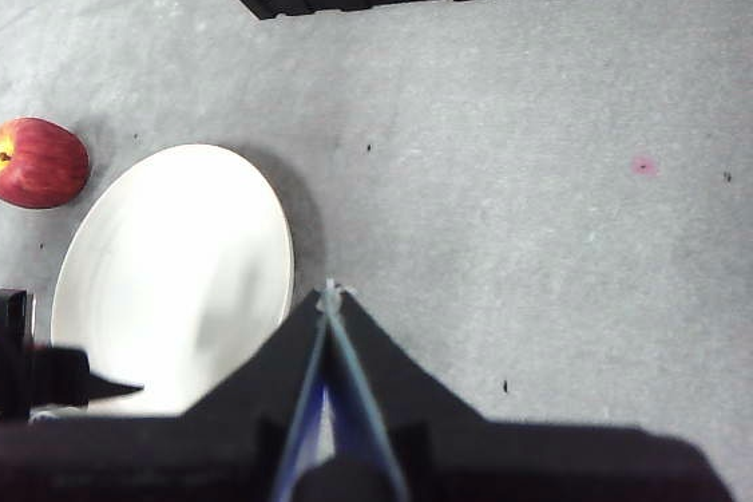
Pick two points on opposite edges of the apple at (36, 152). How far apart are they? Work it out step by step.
Physical span: about 7.1 cm
Opposite edges: (36, 118), (36, 208)
Span in the image = 208 - 118 = 90 px
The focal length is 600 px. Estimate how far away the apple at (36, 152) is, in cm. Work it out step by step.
Distance from the camera = focal length * physical span / span in the image = 600 * 7.1 / 90 = 47.3 cm
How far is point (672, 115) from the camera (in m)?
0.314
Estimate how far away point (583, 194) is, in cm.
32.1
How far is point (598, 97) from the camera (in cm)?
33.4
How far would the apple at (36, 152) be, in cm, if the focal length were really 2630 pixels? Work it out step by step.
Distance from the camera = focal length * physical span / span in the image = 2630 * 7.1 / 90 = 207.5 cm
